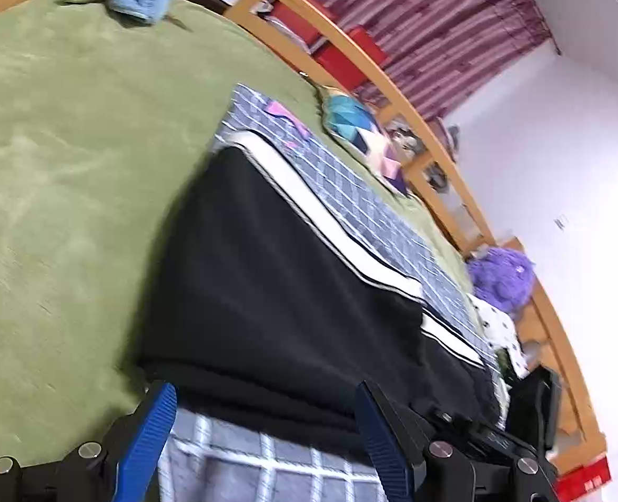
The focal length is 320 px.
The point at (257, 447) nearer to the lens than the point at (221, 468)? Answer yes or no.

no

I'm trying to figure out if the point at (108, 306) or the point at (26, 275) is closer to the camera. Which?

the point at (26, 275)

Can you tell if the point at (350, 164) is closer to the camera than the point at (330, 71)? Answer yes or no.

yes

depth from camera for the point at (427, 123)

about 2529 mm

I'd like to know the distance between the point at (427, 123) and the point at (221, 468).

about 2904 mm

